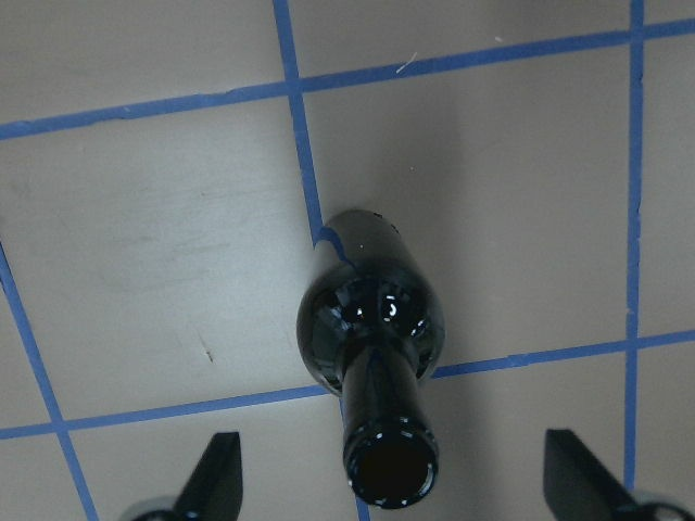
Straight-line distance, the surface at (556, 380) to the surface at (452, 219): 16.7 cm.
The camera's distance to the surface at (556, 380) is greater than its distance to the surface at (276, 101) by 6.8 cm.
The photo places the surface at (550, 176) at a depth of 37.2 cm.
